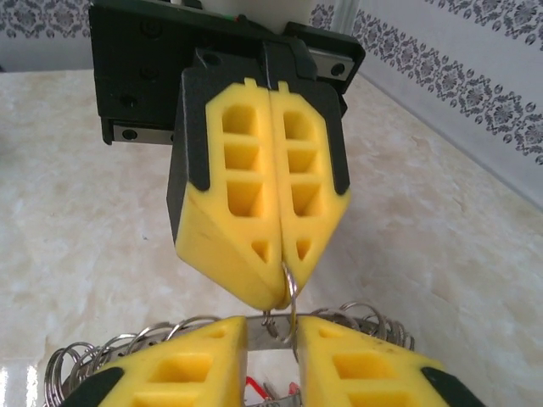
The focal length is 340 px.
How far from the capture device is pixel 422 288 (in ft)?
1.164

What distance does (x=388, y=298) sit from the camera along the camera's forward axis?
0.340m

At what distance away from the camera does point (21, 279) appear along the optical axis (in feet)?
0.992

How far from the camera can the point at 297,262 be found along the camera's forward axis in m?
0.092

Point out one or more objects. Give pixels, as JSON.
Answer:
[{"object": "keyring", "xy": [293, 290]}]

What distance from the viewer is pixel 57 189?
38.8 cm

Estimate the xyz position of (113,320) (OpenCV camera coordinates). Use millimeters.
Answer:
(-137, 99, 286)

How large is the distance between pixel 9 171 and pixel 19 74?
0.905ft

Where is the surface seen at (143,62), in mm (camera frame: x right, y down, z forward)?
(-42, -47, 108)

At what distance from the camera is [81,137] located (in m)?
0.463

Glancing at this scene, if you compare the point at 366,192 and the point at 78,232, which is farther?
the point at 366,192

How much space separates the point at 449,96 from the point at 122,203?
1.948ft

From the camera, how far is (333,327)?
0.266ft

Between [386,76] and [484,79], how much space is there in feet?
0.757

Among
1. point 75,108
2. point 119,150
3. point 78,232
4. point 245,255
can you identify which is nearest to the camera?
point 245,255

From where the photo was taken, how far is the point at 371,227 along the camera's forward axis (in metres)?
0.410

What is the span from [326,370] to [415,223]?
1.324ft

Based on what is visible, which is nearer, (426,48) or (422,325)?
(422,325)
